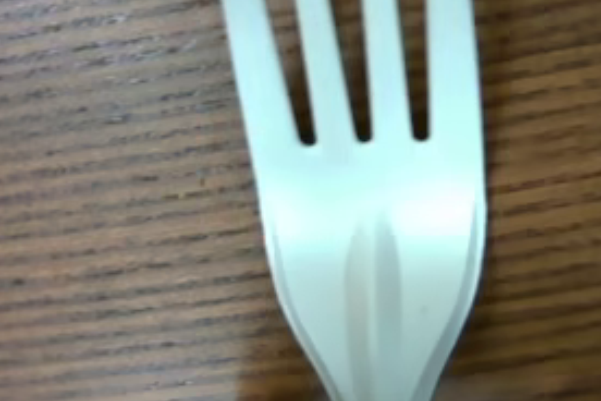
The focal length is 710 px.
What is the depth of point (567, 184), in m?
0.09
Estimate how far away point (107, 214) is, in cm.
9.1
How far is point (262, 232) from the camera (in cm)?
9.0
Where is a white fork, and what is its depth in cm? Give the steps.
Position in the image: (373, 205)
Edge pixels: (264, 228), (484, 194)
Size in pixels = √((484 − 264)² + (228 − 194)²) = 223 px
Actual size ≈ 2.7 cm
Depth = focal length × actual size ÷ size in pixels = 710 × 2.7 ÷ 223 = 8.6 cm
